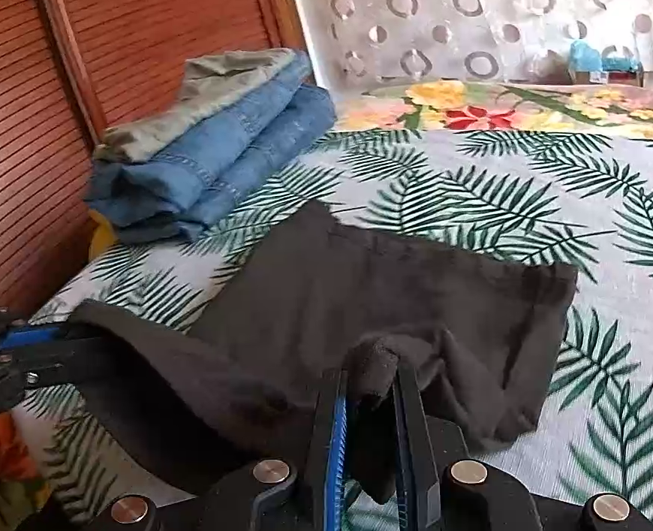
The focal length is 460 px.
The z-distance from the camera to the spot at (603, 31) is 1559 mm.
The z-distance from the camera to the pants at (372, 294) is 296 mm.
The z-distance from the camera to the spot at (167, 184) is 417 mm.
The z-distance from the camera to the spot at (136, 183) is 429 mm.
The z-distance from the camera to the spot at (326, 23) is 2196 mm.
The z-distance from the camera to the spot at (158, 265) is 430 mm.
